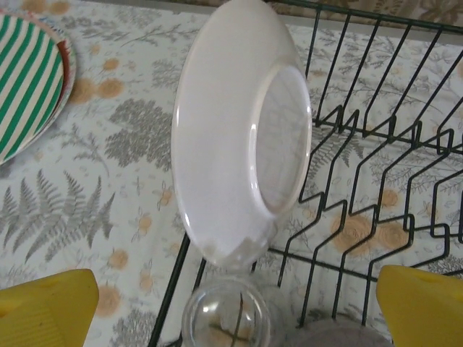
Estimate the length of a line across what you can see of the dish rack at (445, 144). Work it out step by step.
Physical span ≈ 24.1 cm
Edges: (363, 279), (381, 14)
Span in the image = √((381 − 363)² + (279 − 14)²) = 266 px
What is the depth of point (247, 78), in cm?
16.6
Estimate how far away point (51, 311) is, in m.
0.07
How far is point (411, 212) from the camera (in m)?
0.29
